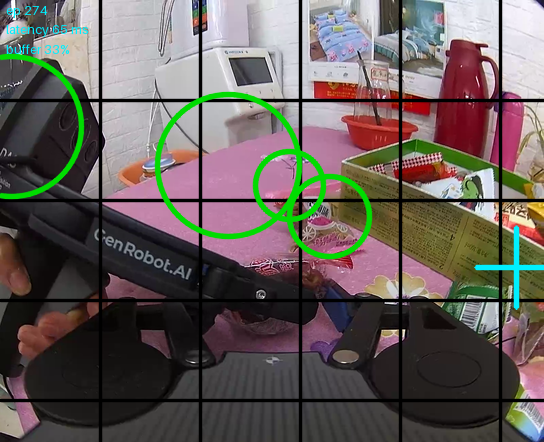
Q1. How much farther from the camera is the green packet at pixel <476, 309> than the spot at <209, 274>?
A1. 4.1 centimetres

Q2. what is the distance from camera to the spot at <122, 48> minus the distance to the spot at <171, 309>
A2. 61.4 centimetres

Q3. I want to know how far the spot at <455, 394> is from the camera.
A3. 3.3 centimetres

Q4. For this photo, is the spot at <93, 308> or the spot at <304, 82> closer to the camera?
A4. the spot at <93, 308>

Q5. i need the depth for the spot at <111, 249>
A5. 6.5 centimetres

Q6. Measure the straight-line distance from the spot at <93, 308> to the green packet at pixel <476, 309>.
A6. 23.1 centimetres

